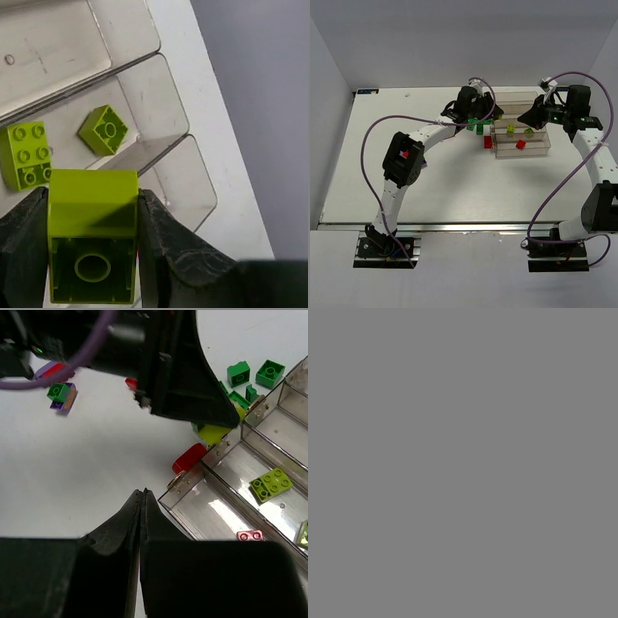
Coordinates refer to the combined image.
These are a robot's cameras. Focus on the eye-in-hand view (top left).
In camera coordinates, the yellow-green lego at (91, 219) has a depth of 131 mm.
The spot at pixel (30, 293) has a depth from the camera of 103 mm.
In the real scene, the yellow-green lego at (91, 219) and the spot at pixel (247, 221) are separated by 458 mm, point to point.
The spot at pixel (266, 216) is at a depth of 647 mm.
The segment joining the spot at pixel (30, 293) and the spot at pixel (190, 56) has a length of 433 mm.
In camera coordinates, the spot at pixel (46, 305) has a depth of 285 mm.
